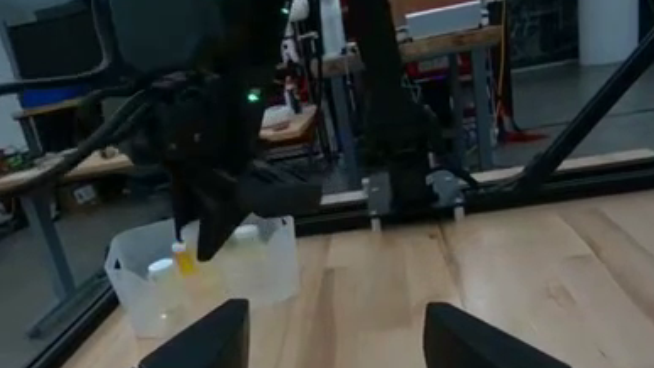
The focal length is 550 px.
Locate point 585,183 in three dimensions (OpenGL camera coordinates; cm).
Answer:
(32.3, -0.1, -70.6)

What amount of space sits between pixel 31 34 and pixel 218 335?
5242 millimetres

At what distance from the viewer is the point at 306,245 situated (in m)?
0.711

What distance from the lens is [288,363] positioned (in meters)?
0.449

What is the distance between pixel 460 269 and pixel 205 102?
0.341 m

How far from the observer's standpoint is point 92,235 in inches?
149.50

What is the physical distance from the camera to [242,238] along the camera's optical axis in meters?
0.585

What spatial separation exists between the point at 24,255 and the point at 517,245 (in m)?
4.283

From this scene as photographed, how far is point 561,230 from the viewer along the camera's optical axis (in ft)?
2.047

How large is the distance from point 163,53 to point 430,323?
25.4 centimetres

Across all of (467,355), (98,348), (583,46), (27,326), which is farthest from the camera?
(583,46)

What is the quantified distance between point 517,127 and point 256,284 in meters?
3.677

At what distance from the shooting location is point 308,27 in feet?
7.076

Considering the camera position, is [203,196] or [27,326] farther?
[27,326]

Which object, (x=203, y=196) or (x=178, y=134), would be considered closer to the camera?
(x=178, y=134)

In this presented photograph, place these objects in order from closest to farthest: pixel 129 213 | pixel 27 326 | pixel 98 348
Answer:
1. pixel 98 348
2. pixel 27 326
3. pixel 129 213

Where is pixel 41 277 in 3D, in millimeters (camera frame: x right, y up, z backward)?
(-1895, -619, -3471)

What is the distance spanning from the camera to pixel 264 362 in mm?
458

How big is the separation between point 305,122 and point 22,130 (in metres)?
3.067

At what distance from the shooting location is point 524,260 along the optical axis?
56.3 centimetres

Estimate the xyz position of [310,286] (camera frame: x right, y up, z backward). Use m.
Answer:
(-0.019, -0.112, -0.587)

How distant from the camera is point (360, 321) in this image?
497mm

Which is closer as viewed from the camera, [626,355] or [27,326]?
[626,355]
